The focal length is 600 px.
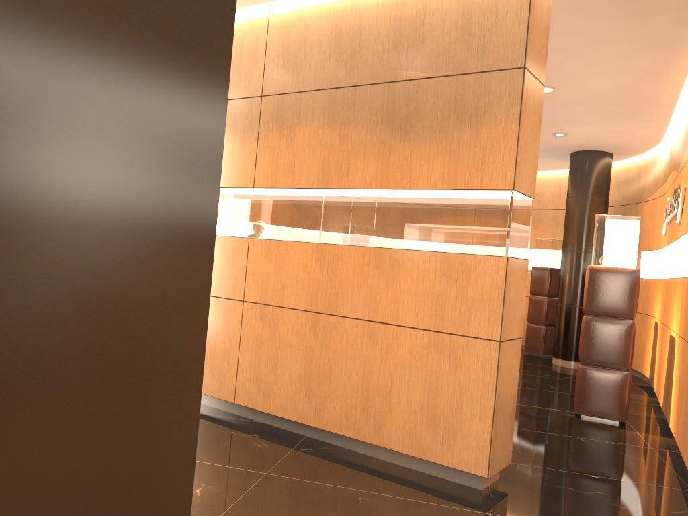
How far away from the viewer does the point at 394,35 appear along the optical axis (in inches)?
163

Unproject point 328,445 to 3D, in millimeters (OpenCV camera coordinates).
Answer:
(-114, 1348, 4292)

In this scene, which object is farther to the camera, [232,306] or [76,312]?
[232,306]

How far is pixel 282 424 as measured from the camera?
4.59m

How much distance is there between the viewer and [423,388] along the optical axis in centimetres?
387

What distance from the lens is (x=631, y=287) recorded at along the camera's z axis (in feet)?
18.6

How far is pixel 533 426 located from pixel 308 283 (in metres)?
2.52

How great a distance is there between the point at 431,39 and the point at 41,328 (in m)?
3.79

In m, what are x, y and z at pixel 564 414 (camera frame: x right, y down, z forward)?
(2.20, 1.56, 5.93)

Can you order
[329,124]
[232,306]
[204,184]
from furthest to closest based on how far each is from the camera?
[232,306] > [329,124] > [204,184]

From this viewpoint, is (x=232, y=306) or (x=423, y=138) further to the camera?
(x=232, y=306)

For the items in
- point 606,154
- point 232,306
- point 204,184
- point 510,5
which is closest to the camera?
point 204,184

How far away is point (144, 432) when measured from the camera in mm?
733

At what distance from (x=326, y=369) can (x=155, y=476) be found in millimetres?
3611

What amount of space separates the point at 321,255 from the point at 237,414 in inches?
60.9

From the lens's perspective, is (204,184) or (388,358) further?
(388,358)

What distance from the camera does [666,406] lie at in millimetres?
5755

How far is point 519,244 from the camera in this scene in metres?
3.76

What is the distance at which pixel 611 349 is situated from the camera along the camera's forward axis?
18.7 feet

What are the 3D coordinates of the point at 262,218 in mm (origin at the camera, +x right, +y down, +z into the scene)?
(-652, -319, 4757)

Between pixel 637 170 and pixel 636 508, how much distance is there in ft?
22.7

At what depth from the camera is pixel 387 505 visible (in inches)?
131

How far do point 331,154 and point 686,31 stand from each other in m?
2.88
